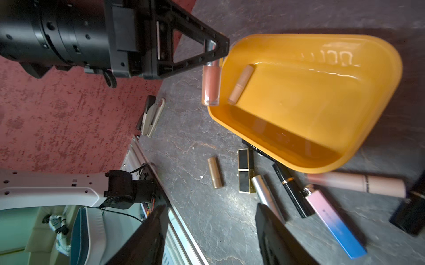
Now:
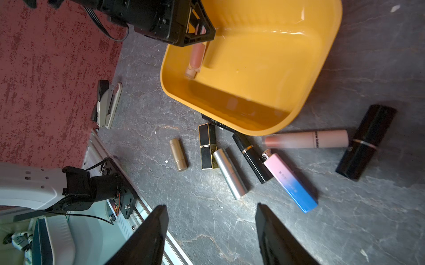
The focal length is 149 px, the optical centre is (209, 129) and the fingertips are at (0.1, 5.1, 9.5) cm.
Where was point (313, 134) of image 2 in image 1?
[363, 178]
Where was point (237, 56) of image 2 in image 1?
[280, 90]
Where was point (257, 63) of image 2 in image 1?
[302, 99]
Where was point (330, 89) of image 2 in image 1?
[382, 134]
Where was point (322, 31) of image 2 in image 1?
[376, 77]
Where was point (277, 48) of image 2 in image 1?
[324, 87]
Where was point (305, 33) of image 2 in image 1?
[356, 77]
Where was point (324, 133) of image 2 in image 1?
[376, 179]
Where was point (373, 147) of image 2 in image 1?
out of view
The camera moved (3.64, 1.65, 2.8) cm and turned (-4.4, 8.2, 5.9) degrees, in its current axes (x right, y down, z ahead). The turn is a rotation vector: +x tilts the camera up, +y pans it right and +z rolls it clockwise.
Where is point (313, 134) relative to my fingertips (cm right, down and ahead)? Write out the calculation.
Same point in image 1: (363, 178)
Lens distortion: small, but non-square pixels can throw off triangulation
Estimated depth ≈ 18.0 cm
Right of the camera = (x − centre x) × depth / focal length = (313 − 209) × 18.0 / 149 = 12.6 cm
Down from the camera = (y − centre y) × depth / focal length = (134 − 129) × 18.0 / 149 = 0.6 cm
From the fingertips = (right, down, depth) − fingertips = (12.6, 0.6, 18.0) − (0.1, 5.1, 9.5) = (12.5, -4.5, 8.5) cm
Between the fingers? no
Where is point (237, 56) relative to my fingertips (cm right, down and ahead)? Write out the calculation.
Same point in image 1: (280, 90)
Lens distortion: small, but non-square pixels can throw off triangulation
Estimated depth ≈ 26.1 cm
Right of the camera ≈ 4.9 cm
Down from the camera ≈ -11.9 cm
From the fingertips = (right, down, depth) − fingertips = (4.9, -11.9, 26.1) − (0.1, 5.1, 9.5) = (4.8, -17.0, 16.6) cm
Between the fingers? no
